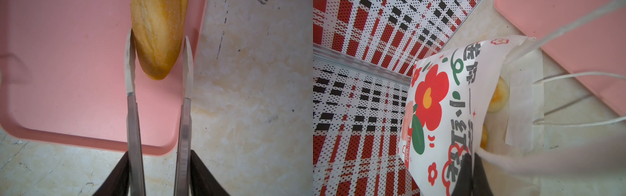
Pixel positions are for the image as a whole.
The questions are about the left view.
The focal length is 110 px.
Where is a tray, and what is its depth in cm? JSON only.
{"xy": [67, 67], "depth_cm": 16.2}
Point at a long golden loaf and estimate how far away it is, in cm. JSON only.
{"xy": [157, 34], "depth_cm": 9.9}
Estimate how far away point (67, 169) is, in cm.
18.5
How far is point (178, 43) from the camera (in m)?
0.11
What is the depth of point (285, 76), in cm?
19.6
